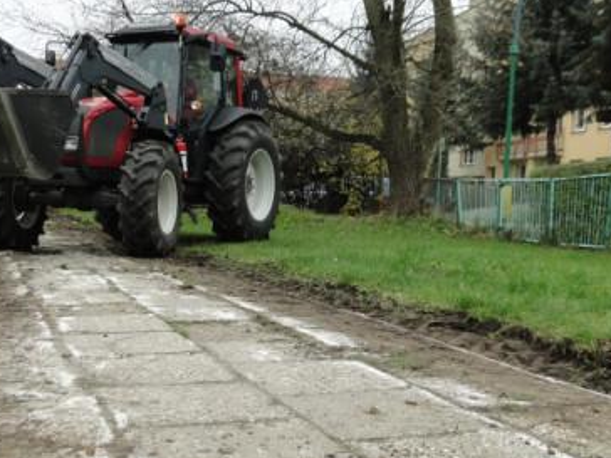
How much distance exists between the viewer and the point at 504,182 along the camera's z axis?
700 inches

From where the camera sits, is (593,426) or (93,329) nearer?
(593,426)

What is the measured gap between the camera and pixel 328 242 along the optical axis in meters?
13.2

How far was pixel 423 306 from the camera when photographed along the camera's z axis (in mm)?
6857

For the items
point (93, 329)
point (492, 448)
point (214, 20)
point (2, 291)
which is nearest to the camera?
point (492, 448)

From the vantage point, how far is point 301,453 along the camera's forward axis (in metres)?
3.09

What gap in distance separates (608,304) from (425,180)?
13.7 m

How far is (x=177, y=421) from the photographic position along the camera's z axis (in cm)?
344

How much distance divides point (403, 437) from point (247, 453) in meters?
0.67

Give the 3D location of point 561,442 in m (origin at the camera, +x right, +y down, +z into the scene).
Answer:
(1.02, 0.85, 3.41)

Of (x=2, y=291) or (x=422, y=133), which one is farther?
(x=422, y=133)

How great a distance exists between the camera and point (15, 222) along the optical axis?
10.6 meters

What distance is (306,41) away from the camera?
18889 millimetres

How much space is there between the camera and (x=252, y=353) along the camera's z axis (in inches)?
194

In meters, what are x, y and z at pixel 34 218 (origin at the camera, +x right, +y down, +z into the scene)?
(-3.58, -0.14, 11.15)

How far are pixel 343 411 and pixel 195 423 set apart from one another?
2.21 feet

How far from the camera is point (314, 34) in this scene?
61.8 feet

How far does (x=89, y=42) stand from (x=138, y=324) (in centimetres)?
472

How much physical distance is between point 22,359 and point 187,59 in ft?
25.2

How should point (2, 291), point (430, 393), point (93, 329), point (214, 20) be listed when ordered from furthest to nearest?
point (214, 20) → point (2, 291) → point (93, 329) → point (430, 393)

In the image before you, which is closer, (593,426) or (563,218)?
(593,426)

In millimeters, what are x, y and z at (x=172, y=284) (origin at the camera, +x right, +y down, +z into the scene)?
(-1254, 520, 7970)

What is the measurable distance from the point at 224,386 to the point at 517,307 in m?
3.15
